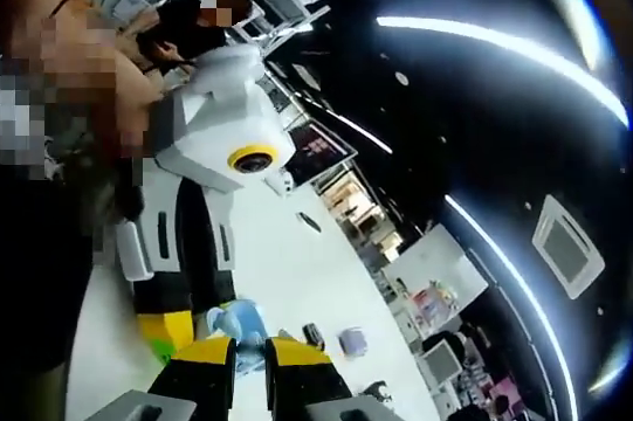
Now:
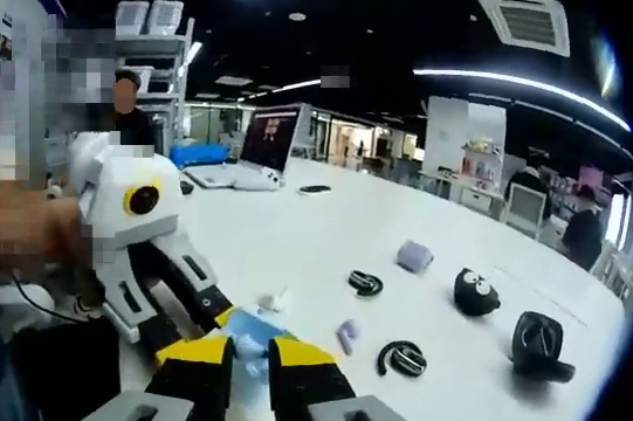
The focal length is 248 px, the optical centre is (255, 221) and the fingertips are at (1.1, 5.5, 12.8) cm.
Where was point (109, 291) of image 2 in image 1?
[146, 214]
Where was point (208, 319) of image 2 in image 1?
[214, 301]
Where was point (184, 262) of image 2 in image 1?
[219, 232]
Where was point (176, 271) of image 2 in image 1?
[209, 237]
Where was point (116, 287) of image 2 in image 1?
[155, 215]
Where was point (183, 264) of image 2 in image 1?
[217, 233]
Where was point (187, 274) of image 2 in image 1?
[217, 246]
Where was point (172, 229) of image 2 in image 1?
[225, 191]
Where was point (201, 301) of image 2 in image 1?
[217, 281]
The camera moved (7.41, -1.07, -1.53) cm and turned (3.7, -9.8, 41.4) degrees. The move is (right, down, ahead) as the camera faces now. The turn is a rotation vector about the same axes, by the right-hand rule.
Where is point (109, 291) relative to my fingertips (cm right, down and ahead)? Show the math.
Match in image 1: (146, 214)
Lens distortion: too large to triangulate
Depth ~ 13.9 cm
Right of the camera ~ -9.7 cm
Down from the camera ~ 4.7 cm
From the fingertips = (right, down, depth) - fingertips = (-9.7, 4.7, 13.9) - (1.1, 5.5, 12.8) = (-10.8, -0.8, 1.1) cm
Would the fingertips close on that exact spot? no
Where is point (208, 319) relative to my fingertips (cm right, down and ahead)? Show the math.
Match in image 1: (214, 301)
Lens distortion: small
With the camera's turn undone = (214, 301) rotated by (-3.7, 9.8, -41.4) degrees = (323, 311)
Disparity in x = 323 - 208 = 115 px
Pixels from centre = 323 - 255 = 68 px
Depth = (focal length * move right - pixels from centre * move ahead) / disparity = (248 * 7.41 - 68 * (-1.53)) / 115 = (1837.68 - (-104.04)) / 115 = 1941.72 / 115 = 16.9 cm
Right of the camera ~ -3.4 cm
Down from the camera ~ 7.2 cm
From the fingertips = (right, down, depth) - fingertips = (-3.4, 7.2, 16.9) - (1.1, 5.5, 12.8) = (-4.5, 1.7, 4.1) cm
Would the fingertips close on that exact spot? no
